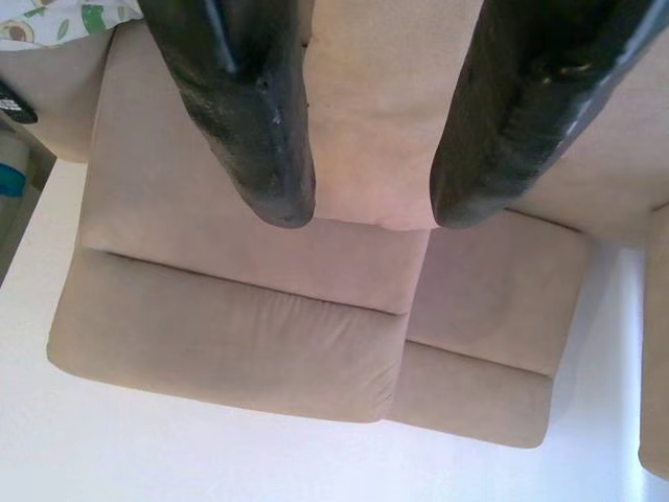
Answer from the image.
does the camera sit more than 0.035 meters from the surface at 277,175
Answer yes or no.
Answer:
Yes.
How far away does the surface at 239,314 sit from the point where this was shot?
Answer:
0.694 meters.
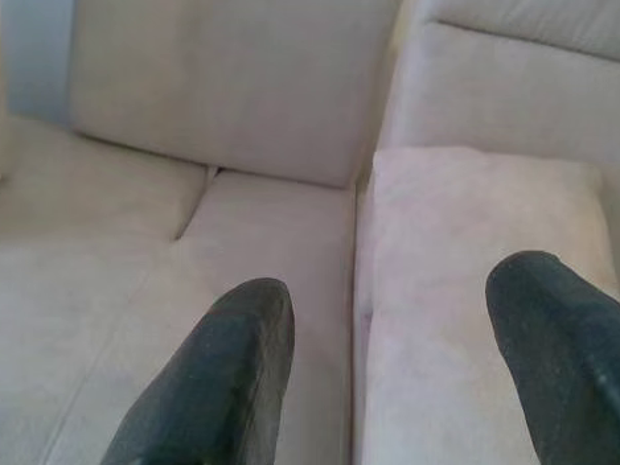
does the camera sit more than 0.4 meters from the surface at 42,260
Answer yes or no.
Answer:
Yes.
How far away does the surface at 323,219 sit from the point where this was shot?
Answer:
0.961 meters.
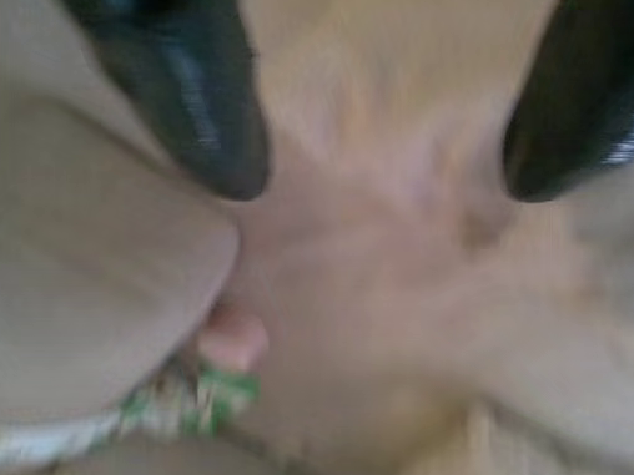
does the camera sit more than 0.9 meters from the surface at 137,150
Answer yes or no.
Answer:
No.
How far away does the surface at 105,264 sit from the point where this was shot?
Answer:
0.381 meters.
